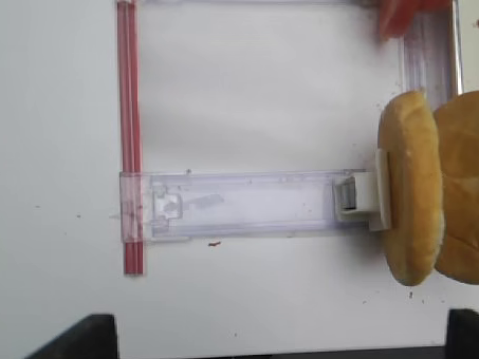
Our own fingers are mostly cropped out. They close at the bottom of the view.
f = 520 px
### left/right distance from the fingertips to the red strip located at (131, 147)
8.3 centimeters to the left.

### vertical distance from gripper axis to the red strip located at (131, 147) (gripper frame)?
0.6 centimeters up.

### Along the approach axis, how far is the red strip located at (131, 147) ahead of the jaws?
18.9 centimeters.

